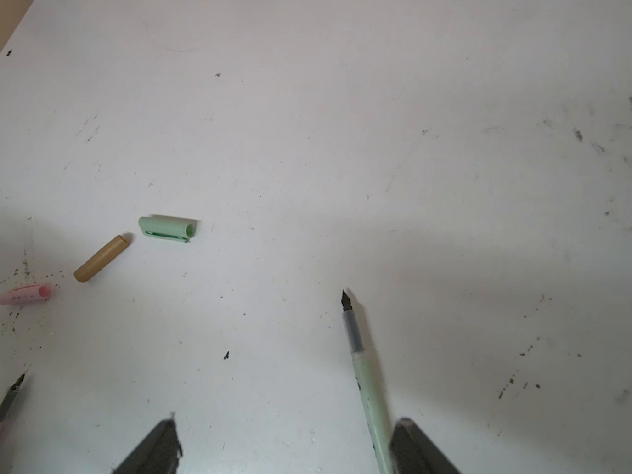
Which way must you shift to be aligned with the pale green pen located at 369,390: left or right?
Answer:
Right, that's it.
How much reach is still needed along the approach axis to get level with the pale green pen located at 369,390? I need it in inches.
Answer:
Approx. 3.0 inches.
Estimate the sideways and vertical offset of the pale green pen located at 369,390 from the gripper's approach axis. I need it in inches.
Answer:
The in-plane displacement from the gripper axis to the pale green pen located at 369,390 amounts to 2.1 inches to the right and 2.6 inches down.
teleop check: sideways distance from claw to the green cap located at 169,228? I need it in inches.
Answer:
4.0 inches to the left to line up with the green cap located at 169,228.
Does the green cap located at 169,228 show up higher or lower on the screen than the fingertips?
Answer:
In the photo, the green cap located at 169,228 appears higher than the fingertips.
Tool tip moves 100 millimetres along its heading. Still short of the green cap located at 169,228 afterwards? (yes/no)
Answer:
yes
